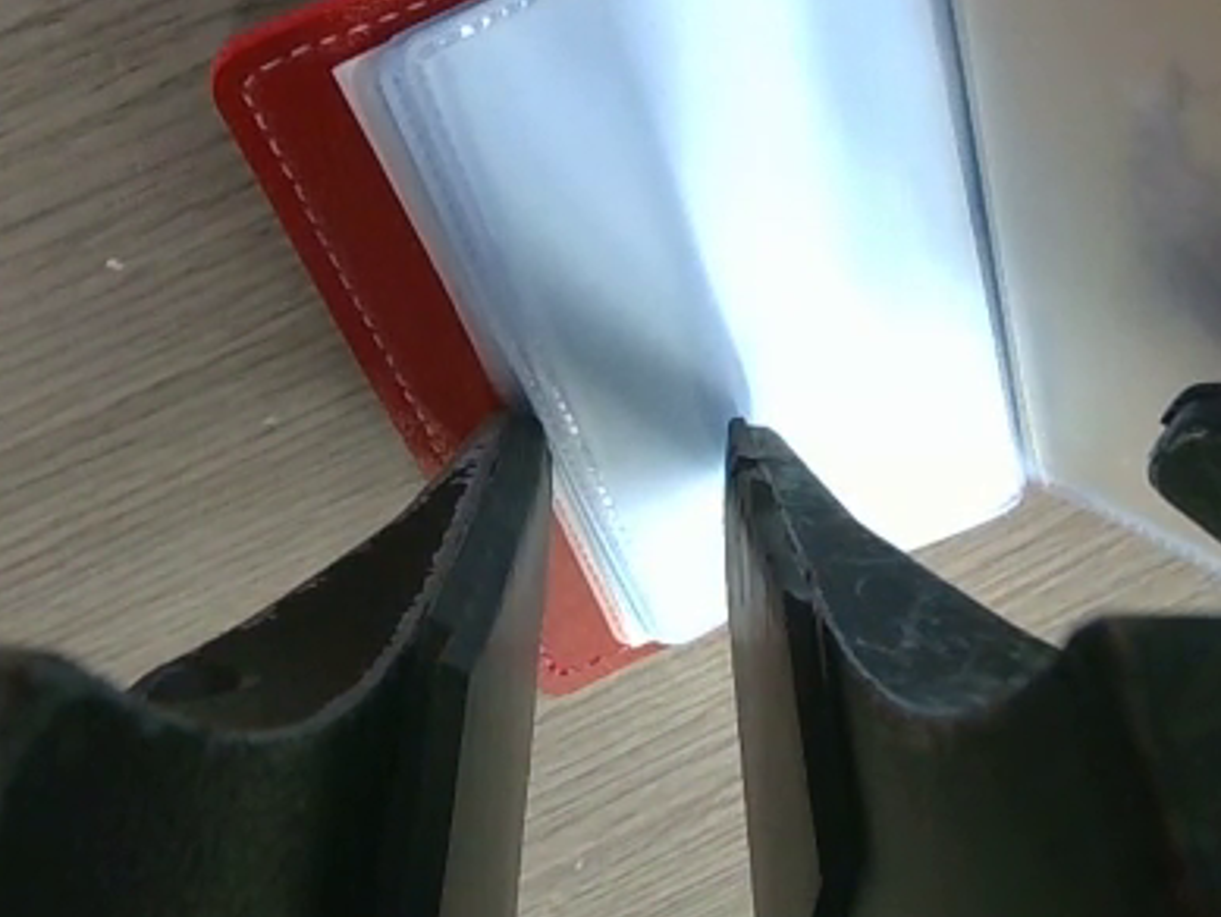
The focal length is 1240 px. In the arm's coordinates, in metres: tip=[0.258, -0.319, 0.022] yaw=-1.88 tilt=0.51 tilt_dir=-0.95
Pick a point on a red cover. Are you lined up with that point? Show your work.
Red cover: pixel (284, 105)
Where the gripper would land: (631, 443)
Error right in the picture ≈ -0.035 m
Error up in the picture ≈ 0.047 m
Picture right, in the arm's axes = (cos(yaw), sin(yaw)) = (cos(-1.88), sin(-1.88)) = (-0.304, -0.953)
Picture up, in the arm's axes = (-sin(yaw), cos(yaw)) = (0.953, -0.304)
Move = error right * picture right + error up * picture up = -0.035 * (-0.304, -0.953) + 0.047 * (0.953, -0.304) = (0.055, 0.019) m
Goal = tip + move = (0.258, -0.319) + (0.055, 0.019) = (0.313, -0.300) m
Length of the move = sqrt(0.055^2 + 0.019^2) = 0.058 m
Lined up (within 0.02 m)? 0.058 >= 0.02, so no
